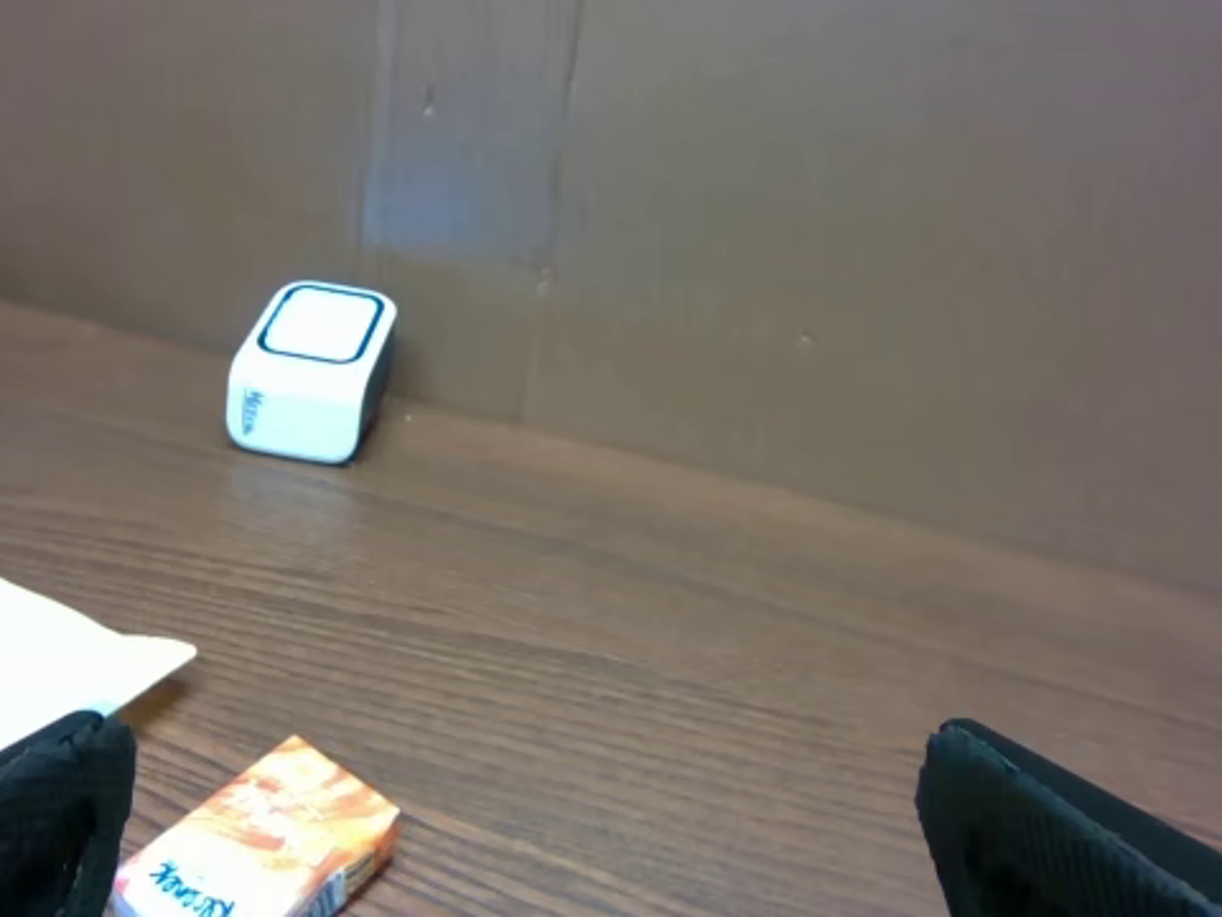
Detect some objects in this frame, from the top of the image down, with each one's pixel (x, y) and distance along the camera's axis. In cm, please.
white cube device: [309, 380], 53.0 cm
orange and white box: [294, 834], 26.1 cm

